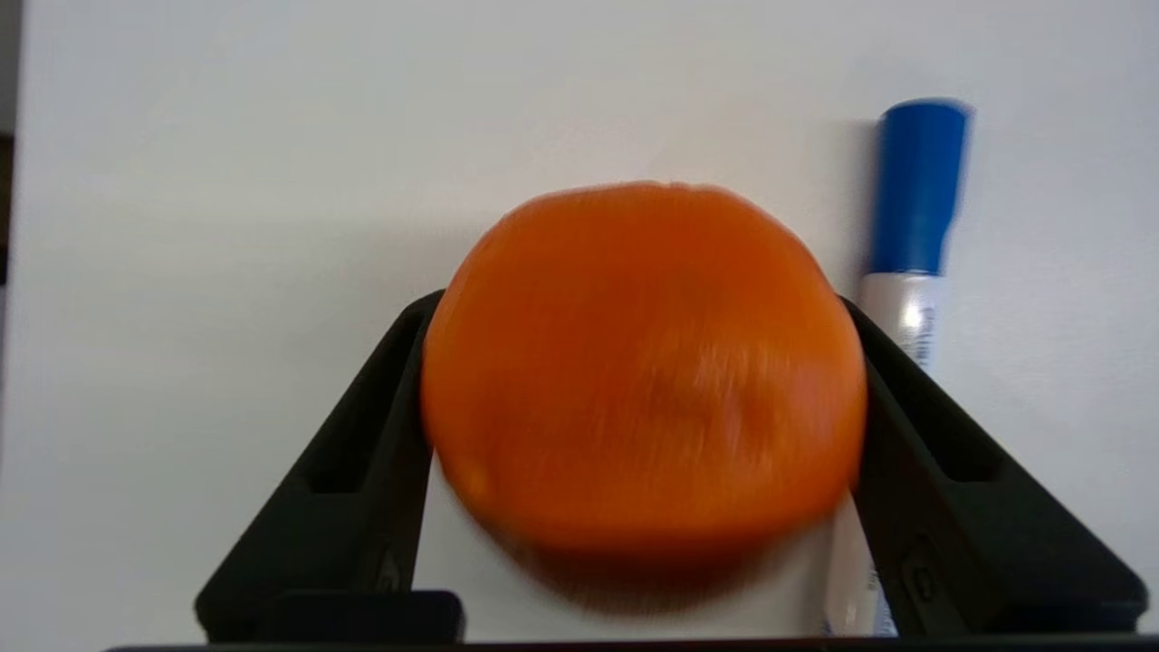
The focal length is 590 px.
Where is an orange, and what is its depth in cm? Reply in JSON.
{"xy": [646, 365], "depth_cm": 7.6}
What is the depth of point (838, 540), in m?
0.15
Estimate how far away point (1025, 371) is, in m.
0.15
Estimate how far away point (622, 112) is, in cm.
15.4
